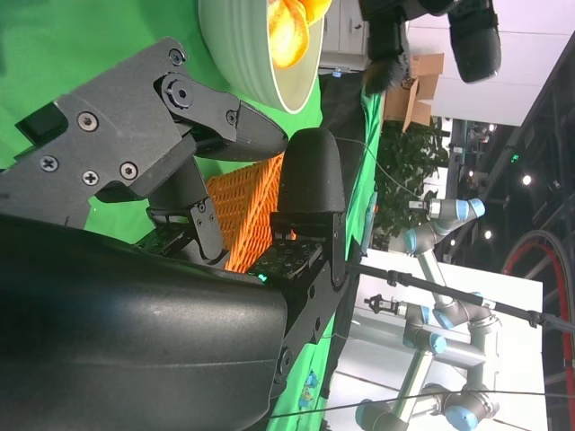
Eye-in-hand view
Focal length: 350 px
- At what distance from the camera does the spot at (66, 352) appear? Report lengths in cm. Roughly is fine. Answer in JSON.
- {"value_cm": 6}
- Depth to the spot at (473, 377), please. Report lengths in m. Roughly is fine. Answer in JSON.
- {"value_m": 1.49}
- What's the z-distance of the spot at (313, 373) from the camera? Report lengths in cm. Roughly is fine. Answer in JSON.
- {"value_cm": 96}
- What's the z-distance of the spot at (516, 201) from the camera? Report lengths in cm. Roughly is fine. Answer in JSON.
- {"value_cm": 504}
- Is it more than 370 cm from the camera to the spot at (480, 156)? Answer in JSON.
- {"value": true}
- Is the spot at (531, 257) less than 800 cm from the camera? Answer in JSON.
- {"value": true}
